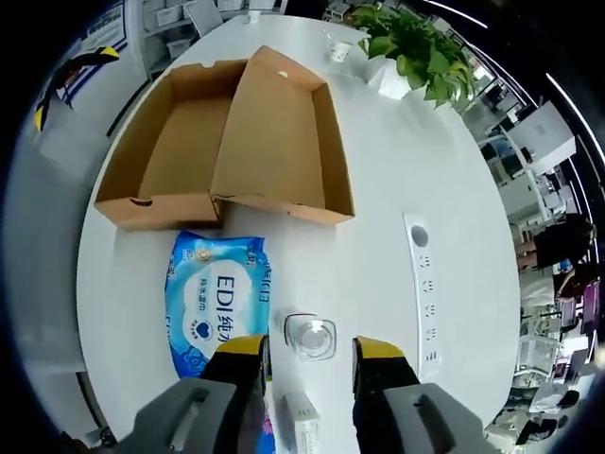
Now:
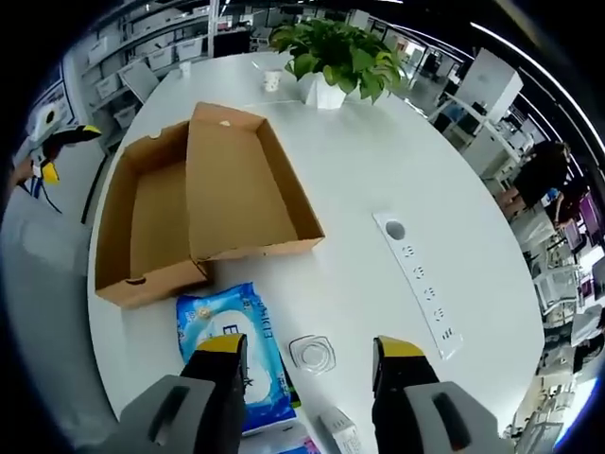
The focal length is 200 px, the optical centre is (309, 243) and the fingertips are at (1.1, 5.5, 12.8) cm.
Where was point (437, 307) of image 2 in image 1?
[431, 327]
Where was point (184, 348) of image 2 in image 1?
[170, 286]
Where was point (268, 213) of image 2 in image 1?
[303, 174]
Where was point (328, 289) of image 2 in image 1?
[339, 271]
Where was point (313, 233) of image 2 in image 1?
[343, 208]
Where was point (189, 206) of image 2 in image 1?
[223, 141]
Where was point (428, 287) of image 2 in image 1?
[431, 303]
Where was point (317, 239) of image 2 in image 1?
[346, 216]
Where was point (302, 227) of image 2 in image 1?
[332, 199]
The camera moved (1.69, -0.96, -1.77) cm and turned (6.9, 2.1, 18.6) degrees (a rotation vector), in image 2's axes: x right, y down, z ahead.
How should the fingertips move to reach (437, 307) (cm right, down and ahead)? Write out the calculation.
Match in image 1: (431, 327)
Lens distortion: too large to triangulate
Depth ≈ 28.5 cm
Right of the camera ≈ 22.2 cm
Down from the camera ≈ 11.2 cm
Offset = (right, down, depth) - fingertips = (22.2, 11.2, 28.5) - (1.1, 5.5, 12.8) = (21.1, 5.7, 15.7) cm
Would the fingertips close on that exact spot? no
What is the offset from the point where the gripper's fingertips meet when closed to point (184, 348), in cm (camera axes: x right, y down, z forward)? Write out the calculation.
Match in image 1: (170, 286)
Lens distortion: too large to triangulate
Depth ≈ 18.0 cm
Right of the camera ≈ -14.9 cm
Down from the camera ≈ 12.5 cm
Offset = (right, down, depth) - fingertips = (-14.9, 12.5, 18.0) - (1.1, 5.5, 12.8) = (-16.0, 7.0, 5.2) cm
Would the fingertips close on that exact spot? no
